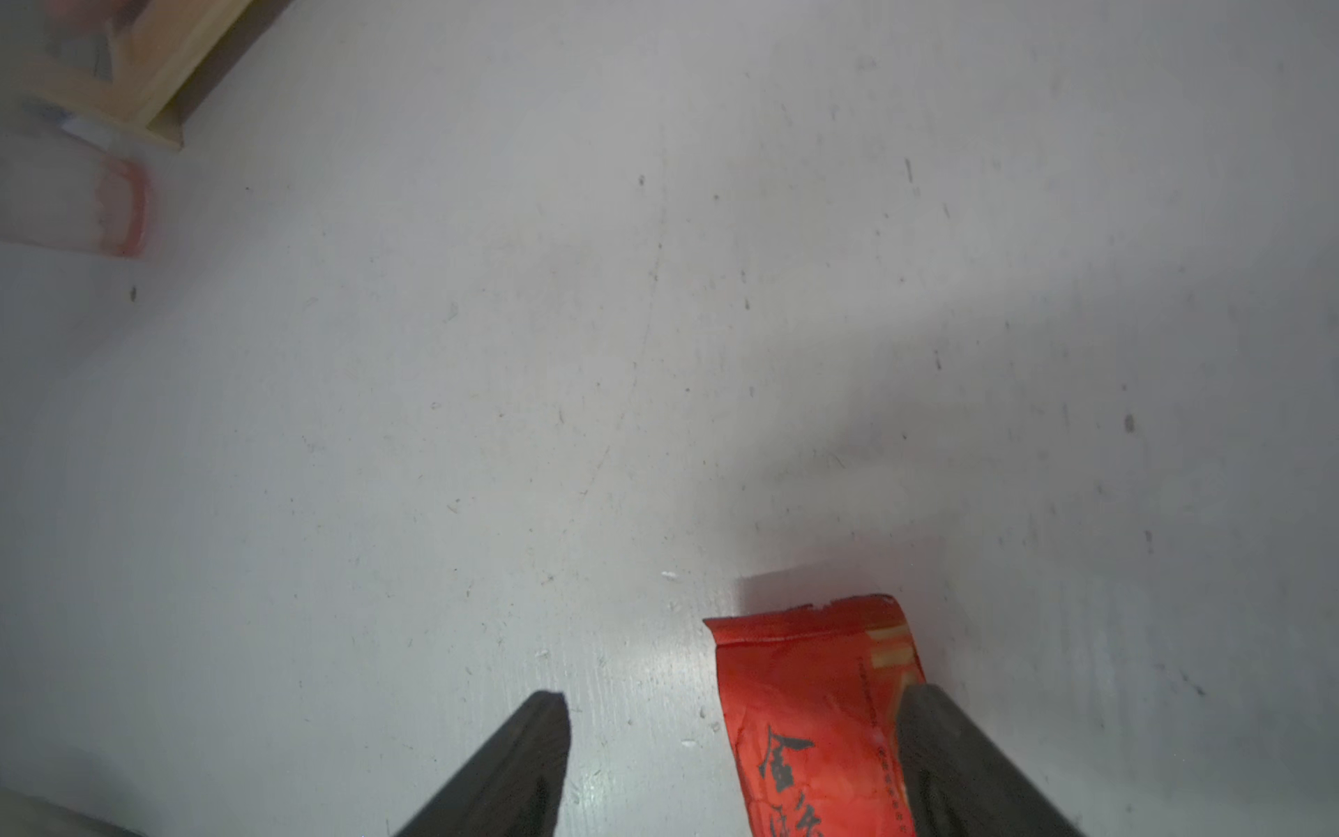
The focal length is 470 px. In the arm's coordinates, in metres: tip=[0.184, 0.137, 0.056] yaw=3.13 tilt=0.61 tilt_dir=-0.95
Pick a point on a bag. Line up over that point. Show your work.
Bag: pixel (812, 711)
Going straight down, the gripper lands at: (746, 639)
Offset right in the image ≈ 0.018 m
Offset up in the image ≈ -0.013 m
Image right, in the arm's axes = (cos(yaw), sin(yaw)) = (cos(3.13), sin(3.13)) = (-1.000, 0.012)
Image up, in the arm's axes = (-sin(yaw), cos(yaw)) = (-0.012, -1.000)
Move = offset right · image right + offset up · image up = 0.018 · (-1.000, 0.012) + (-0.013) · (-0.012, -1.000) = (-0.018, 0.013) m
New position = tip + move = (0.184, 0.137) + (-0.018, 0.013) = (0.166, 0.150) m
Length of the move = √((-0.018)² + 0.013²) = 0.022 m
Lined up already (within 0.02 m)? 0.022 ≥ 0.02, so no
